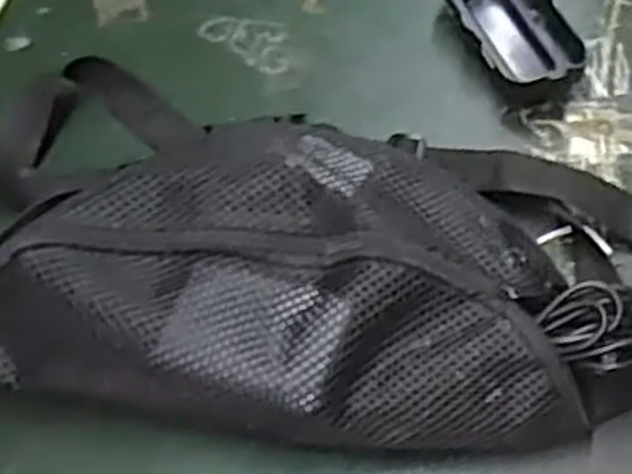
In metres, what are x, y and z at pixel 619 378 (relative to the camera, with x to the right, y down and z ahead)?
(0.138, 0.064, 0.415)

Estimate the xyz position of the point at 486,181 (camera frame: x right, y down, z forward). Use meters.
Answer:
(0.087, -0.028, 0.478)

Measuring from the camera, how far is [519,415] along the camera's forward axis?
1.281 ft

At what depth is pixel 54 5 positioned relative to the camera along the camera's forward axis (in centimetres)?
60.3

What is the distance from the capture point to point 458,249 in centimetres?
41.0

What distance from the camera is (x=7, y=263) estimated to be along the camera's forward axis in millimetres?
426

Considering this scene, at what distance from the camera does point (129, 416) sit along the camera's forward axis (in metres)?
0.44

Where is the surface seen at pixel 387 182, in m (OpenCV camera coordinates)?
(0.035, -0.025, 0.442)

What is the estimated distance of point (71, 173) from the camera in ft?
1.70

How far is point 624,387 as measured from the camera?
414 millimetres

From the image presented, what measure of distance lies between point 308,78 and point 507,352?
8.71 inches

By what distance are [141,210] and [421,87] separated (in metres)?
0.18

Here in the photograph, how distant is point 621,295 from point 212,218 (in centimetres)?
17.9

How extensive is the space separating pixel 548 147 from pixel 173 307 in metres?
0.22

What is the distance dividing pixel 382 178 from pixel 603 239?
118mm

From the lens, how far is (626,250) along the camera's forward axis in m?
0.46

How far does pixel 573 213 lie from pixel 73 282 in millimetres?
228

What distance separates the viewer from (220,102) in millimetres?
553
